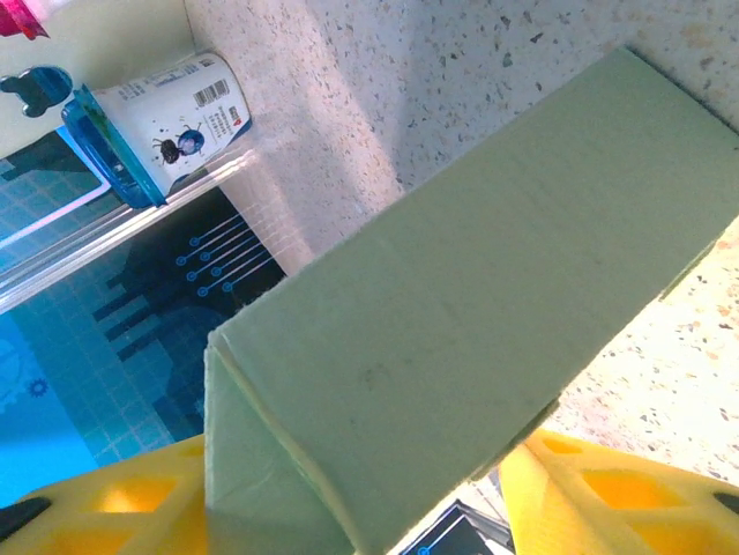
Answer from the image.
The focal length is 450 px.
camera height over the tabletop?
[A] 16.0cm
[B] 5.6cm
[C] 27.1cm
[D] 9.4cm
D
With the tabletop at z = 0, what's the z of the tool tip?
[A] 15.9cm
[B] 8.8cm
B
